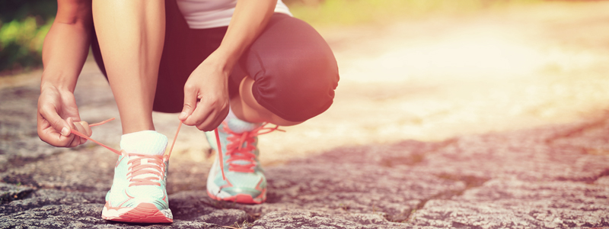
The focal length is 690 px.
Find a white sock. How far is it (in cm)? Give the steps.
Position in the image: (144, 143)
Opposite edges: (120, 142), (166, 143)
Apparent size = √((166 − 120)² + (143 − 142)²) = 46 px
Physical size ≈ 6.5 cm
Depth = focal length × physical size ÷ apparent size = 690 × 6.5 ÷ 46 = 97.5 cm
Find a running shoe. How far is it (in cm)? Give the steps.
Position in the image: (237, 166)
Opposite edges: (229, 120), (238, 202)
Apparent size = √((238 − 229)² + (202 − 120)²) = 82 px
Physical size ≈ 14.5 cm
Depth = focal length × physical size ÷ apparent size = 690 × 14.5 ÷ 82 = 122.0 cm
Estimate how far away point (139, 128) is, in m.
0.993
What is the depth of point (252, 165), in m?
1.222
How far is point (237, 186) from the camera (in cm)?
118.1
